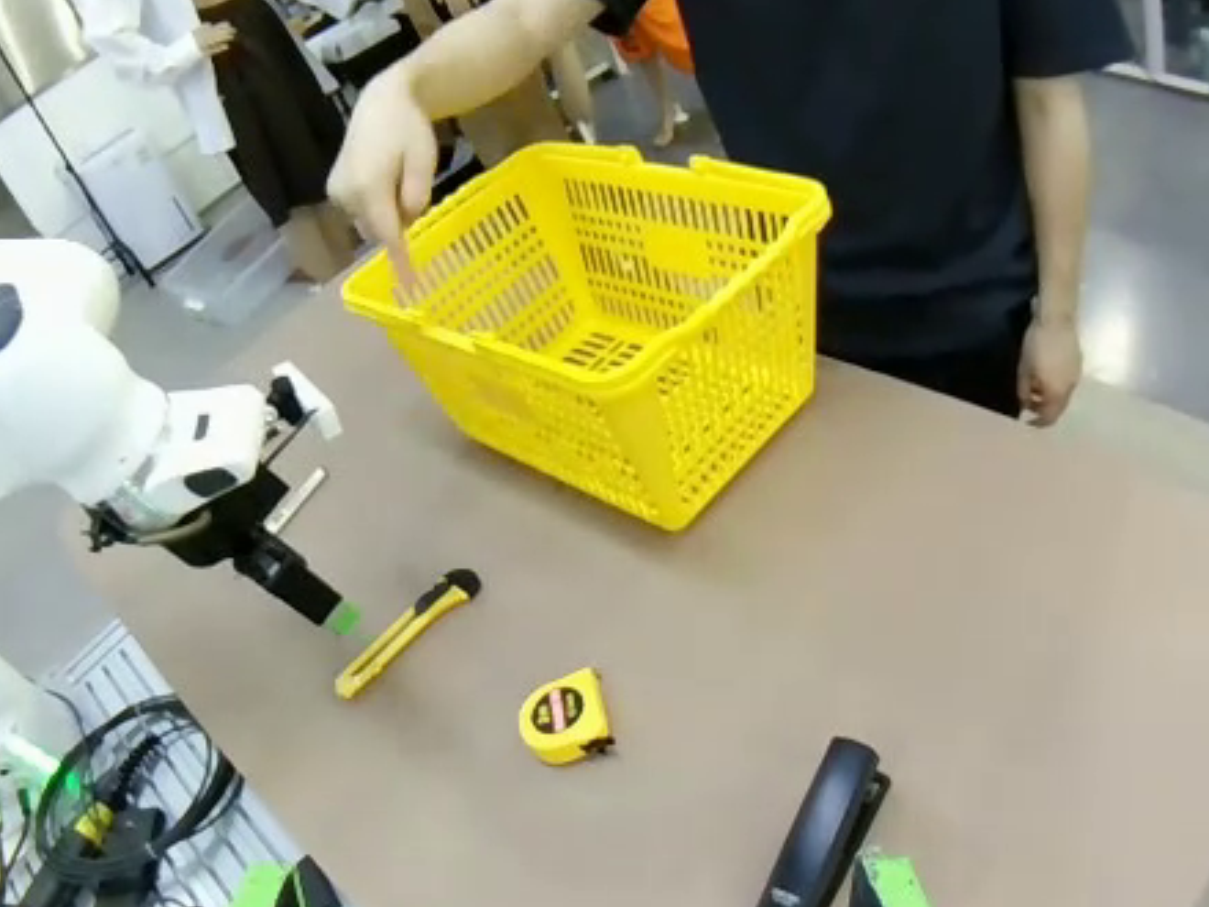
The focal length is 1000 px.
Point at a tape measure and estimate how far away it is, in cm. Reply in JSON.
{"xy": [567, 726], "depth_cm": 65.4}
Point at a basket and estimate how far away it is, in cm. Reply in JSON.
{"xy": [603, 314], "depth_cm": 97.0}
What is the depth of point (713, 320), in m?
0.628
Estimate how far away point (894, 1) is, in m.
0.690
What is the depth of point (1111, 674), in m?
0.566
